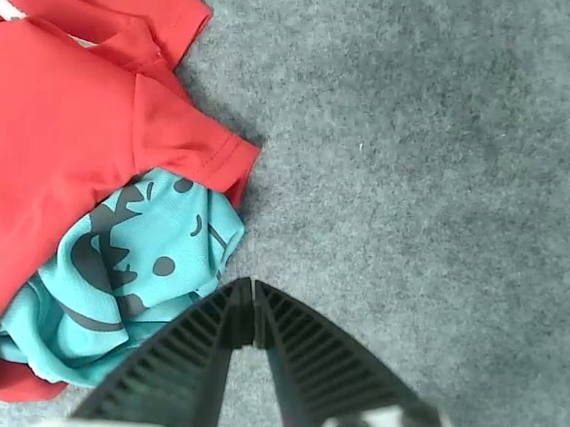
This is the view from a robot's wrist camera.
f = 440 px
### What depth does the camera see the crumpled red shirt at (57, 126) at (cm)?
19.4 centimetres.

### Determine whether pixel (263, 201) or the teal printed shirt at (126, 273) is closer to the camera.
The teal printed shirt at (126, 273).

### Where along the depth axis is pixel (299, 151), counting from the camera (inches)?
9.3 inches.

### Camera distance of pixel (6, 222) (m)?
0.193 metres.

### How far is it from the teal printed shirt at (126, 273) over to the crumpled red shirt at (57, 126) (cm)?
7.2 centimetres.

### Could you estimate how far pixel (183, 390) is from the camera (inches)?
3.4 inches.

